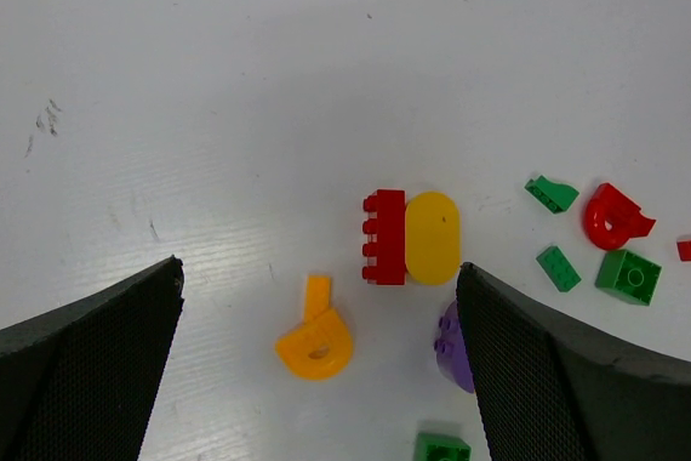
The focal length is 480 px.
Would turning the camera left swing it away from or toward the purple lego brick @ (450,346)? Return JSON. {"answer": "away from"}
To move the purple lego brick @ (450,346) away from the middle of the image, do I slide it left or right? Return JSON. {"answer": "right"}
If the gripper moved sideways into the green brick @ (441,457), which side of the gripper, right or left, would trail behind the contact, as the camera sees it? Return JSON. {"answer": "left"}
